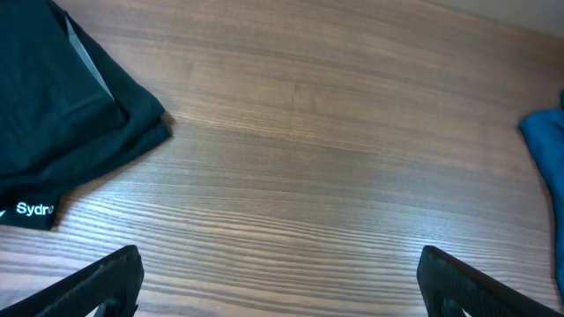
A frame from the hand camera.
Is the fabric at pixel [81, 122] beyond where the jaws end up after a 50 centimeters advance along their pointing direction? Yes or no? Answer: no
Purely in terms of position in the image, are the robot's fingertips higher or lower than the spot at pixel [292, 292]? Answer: In the image, the robot's fingertips appear higher than the spot at pixel [292, 292].
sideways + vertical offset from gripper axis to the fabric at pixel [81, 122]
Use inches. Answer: The gripper should go 8.7 inches left and 1.1 inches down.
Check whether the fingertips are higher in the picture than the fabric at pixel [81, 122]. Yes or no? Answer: No.
